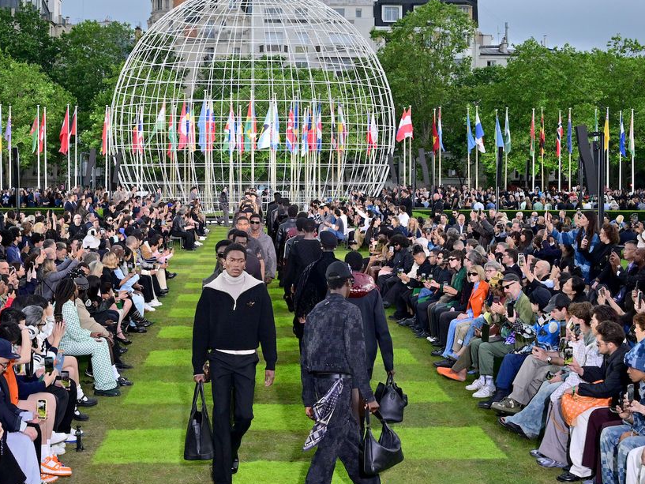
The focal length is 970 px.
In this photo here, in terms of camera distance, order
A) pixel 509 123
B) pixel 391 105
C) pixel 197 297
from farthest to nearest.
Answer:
pixel 509 123, pixel 391 105, pixel 197 297

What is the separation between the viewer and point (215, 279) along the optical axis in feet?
28.0

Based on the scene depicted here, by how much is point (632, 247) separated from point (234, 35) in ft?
102

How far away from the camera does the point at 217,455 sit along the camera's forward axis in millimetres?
8354

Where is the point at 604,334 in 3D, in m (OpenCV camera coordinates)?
(2.56, 0.84, 9.05)

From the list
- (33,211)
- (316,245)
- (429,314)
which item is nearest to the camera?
(316,245)

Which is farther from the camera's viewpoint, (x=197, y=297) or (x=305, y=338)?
(x=197, y=297)

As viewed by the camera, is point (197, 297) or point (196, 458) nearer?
point (196, 458)

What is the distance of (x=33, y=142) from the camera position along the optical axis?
53814 mm

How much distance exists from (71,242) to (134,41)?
64.8 meters

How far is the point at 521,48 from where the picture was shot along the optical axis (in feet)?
206

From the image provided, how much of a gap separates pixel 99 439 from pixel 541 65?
54.9 meters

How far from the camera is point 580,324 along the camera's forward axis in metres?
10.3

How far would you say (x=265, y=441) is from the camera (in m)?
10.1

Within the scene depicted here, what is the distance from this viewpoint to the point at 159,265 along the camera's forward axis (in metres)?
20.3

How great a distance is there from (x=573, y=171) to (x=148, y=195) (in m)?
37.7

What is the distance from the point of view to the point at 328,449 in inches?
296

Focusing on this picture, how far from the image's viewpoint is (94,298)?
13930 mm

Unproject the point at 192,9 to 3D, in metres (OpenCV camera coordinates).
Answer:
(-5.80, -10.34, 42.74)

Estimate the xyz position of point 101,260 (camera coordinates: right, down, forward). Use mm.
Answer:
(-3702, 319, 16114)

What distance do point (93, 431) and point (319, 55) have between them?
32044mm

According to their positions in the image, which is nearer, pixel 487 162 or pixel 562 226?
pixel 562 226

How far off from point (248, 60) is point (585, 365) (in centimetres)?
4631
